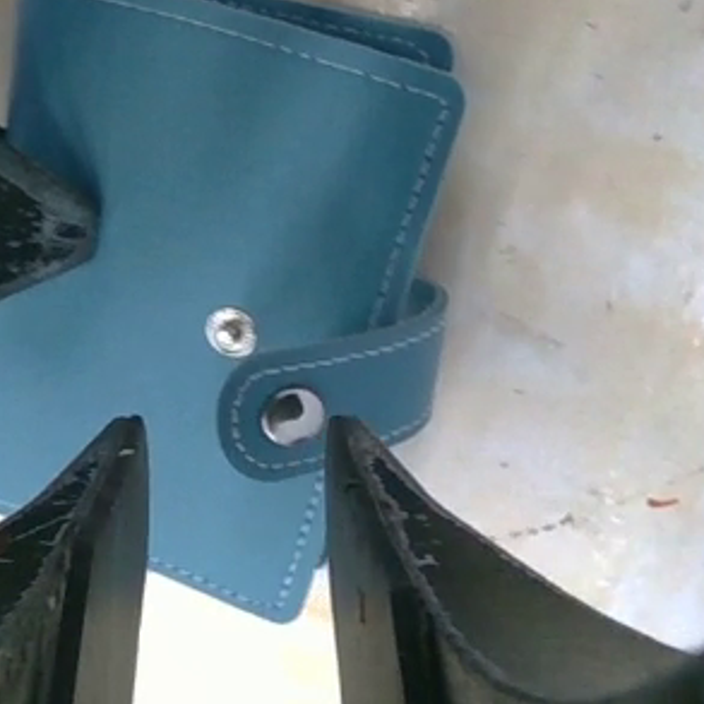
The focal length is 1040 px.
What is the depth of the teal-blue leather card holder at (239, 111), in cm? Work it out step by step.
Real size: about 6.7 cm
Opposite edges: (70, 273), (443, 325)
Size in pixels = sqrt((443 - 70)^2 + (325 - 273)^2) = 377 px
Distance from the camera = focal length * real size / size in pixels = 1040 * 6.7 / 377 = 18.5 cm
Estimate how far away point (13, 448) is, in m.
0.200
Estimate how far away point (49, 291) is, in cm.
19.0
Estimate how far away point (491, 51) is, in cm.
17.2
